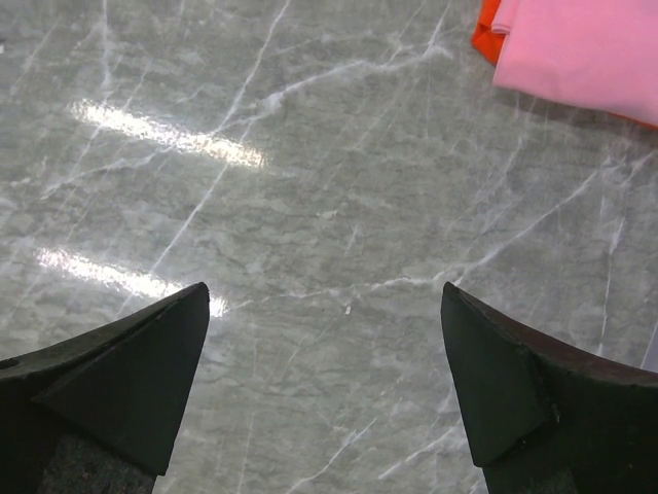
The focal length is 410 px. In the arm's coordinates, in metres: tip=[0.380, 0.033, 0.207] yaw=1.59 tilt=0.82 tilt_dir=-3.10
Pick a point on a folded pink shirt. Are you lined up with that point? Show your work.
Folded pink shirt: pixel (586, 46)
Spot straight below the gripper: (338, 253)
Gap right in the picture ≈ 0.172 m
Gap up in the picture ≈ 0.147 m
Picture right, in the arm's axes = (cos(yaw), sin(yaw)) = (cos(1.59), sin(1.59)) = (-0.019, 1.000)
Picture up, in the arm's axes = (-sin(yaw), cos(yaw)) = (-1.000, -0.019)
Move = gap right · picture right + gap up · picture up = 0.172 · (-0.019, 1.000) + 0.147 · (-1.000, -0.019) = (-0.150, 0.169) m
Target = tip + move = (0.380, 0.033) + (-0.150, 0.169) = (0.230, 0.202) m
Distance to move = √((-0.150)² + 0.169²) = 0.226 m
Lined up (within 0.02 m)? 0.226 ≥ 0.02, so no
